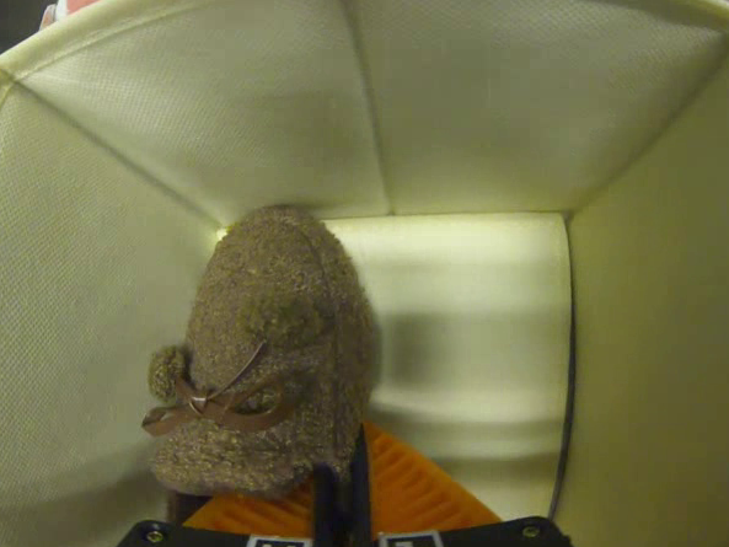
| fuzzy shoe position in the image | column 272, row 353 |
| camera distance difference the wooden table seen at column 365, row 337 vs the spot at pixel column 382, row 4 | Not in view |
